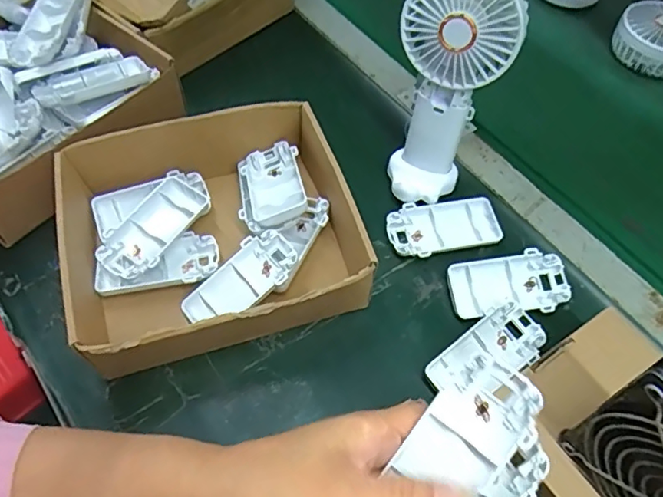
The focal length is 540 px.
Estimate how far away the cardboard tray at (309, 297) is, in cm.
43.2
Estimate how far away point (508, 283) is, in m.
0.43
